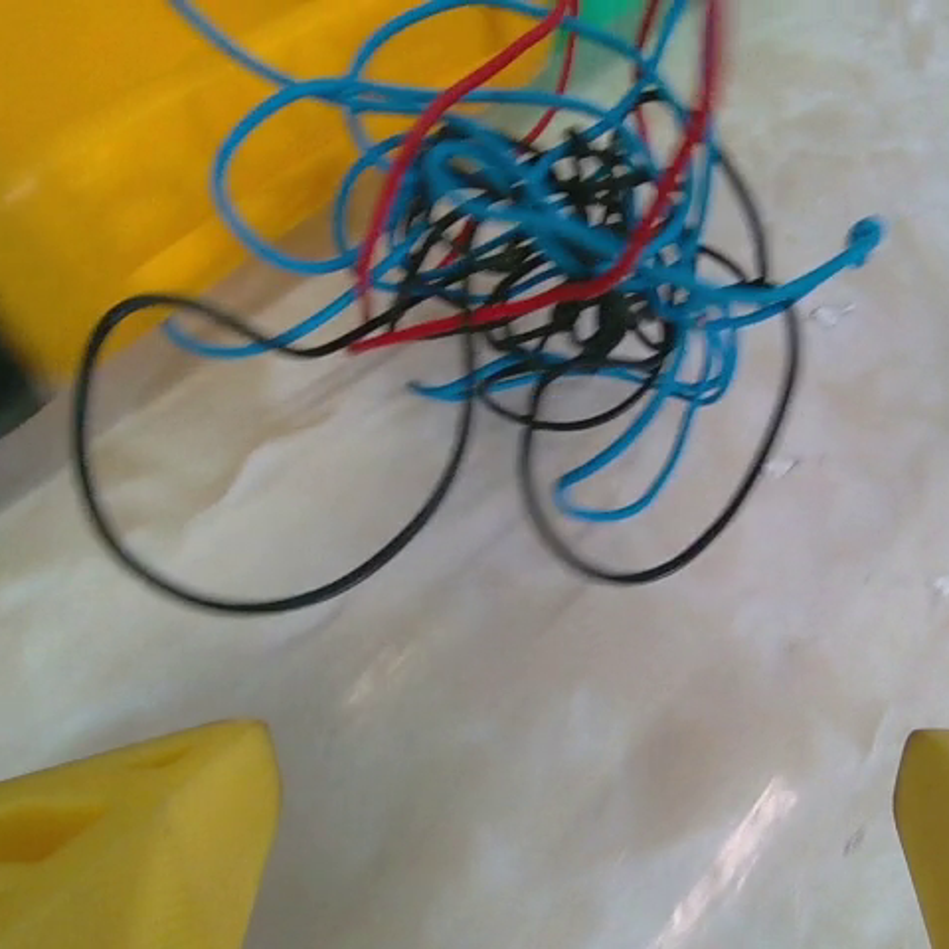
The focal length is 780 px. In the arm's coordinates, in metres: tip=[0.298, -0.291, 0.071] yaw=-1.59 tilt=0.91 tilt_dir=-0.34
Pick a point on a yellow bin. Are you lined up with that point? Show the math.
Yellow bin: pixel (101, 107)
Where the gripper would land if it went straight down: (470, 777)
Gap right in the image ≈ -0.073 m
Gap up in the image ≈ 0.086 m
Image right, in the arm's axes = (cos(yaw), sin(yaw)) = (cos(-1.59), sin(-1.59)) = (-0.019, -1.000)
Image up, in the arm's axes = (-sin(yaw), cos(yaw)) = (1.000, -0.019)
Move = gap right * image right + gap up * image up = -0.073 * (-0.019, -1.000) + 0.086 * (1.000, -0.019) = (0.087, 0.071) m
Goal = tip + move = (0.298, -0.291) + (0.087, 0.071) = (0.385, -0.220) m
Length of the move = sqrt(0.087^2 + 0.071^2) = 0.112 m
Lined up (within 0.02 m)? 0.112 >= 0.02, so no
